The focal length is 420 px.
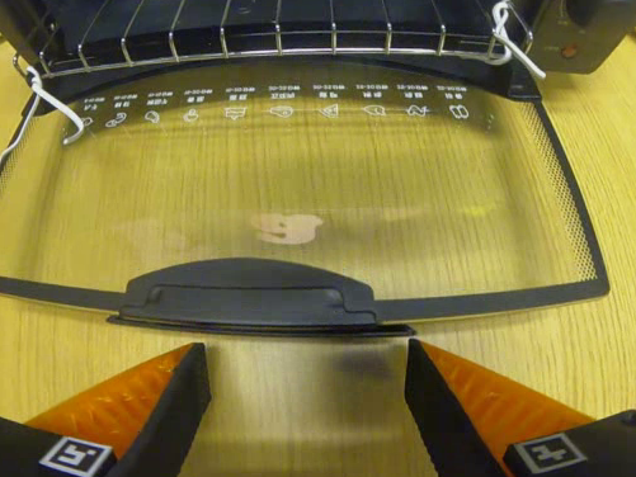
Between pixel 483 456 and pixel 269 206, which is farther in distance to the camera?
pixel 269 206

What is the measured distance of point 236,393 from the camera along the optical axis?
0.533 feet

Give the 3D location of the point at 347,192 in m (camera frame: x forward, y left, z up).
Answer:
(0.191, -0.014, 0.024)

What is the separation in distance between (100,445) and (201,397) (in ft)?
0.234

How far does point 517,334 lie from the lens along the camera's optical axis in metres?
0.171

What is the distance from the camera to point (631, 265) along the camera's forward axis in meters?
0.177

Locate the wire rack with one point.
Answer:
(304, 20)

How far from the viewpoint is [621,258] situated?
17.9 centimetres

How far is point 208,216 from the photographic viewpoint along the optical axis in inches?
7.38

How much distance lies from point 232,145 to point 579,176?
0.189 m

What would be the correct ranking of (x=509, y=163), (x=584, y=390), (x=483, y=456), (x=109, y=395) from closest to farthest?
(x=483, y=456) < (x=109, y=395) < (x=584, y=390) < (x=509, y=163)

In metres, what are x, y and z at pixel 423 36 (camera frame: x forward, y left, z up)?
(0.163, -0.048, 0.103)

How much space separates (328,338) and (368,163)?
0.314 ft

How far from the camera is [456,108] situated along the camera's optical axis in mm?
209

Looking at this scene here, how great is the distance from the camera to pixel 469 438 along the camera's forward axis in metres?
0.090

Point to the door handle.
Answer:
(249, 296)

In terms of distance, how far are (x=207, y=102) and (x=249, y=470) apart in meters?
0.211

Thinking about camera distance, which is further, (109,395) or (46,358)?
(46,358)

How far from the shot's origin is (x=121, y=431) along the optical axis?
0.090m
